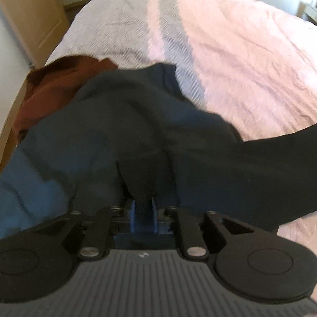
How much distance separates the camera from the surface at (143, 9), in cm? 43.1 cm
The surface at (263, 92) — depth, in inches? 13.5 in
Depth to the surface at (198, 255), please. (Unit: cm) 6.2 cm
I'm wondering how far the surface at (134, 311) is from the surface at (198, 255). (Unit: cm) 3.3 cm
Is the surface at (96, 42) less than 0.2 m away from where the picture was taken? no
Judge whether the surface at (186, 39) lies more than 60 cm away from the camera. no
